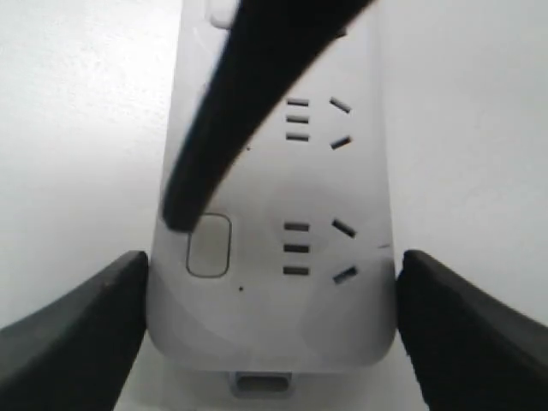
[request] How distant is the end switch from the gripper fingertips? Use millimeters.
[reply] I estimate 25 millimeters.
[request] Sideways move to line up with the power strip, please. Use millimeters.
[reply] It comes to 1 millimeter to the left.
[request] Work out how far the power strip is from the camera's viewpoint. Use millimeters.
[reply] Depth: 111 millimeters.
